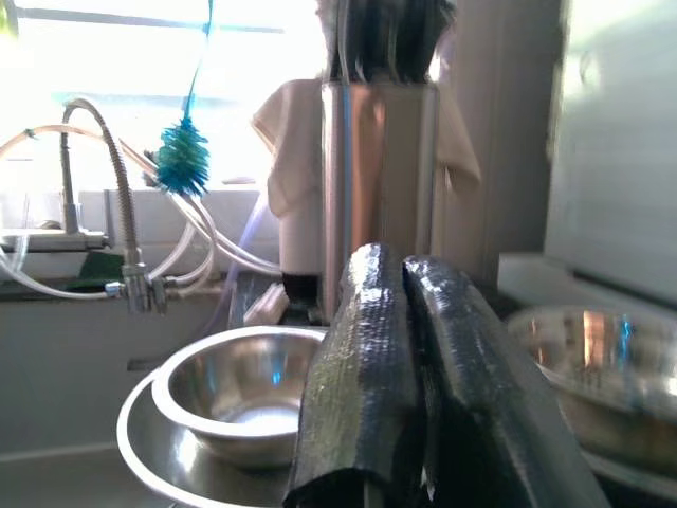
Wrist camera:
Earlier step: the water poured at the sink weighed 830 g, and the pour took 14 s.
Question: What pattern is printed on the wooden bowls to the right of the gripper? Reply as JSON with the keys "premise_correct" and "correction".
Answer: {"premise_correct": false, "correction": "What is to the right of the gripper is shiny metal, not wooden, and no printed pattern is visible on it."}

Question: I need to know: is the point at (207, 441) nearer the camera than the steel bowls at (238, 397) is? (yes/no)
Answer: yes

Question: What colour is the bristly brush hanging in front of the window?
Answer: Blue-green, or teal

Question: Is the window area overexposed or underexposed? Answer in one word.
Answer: Overexposed

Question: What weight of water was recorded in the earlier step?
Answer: 830 g

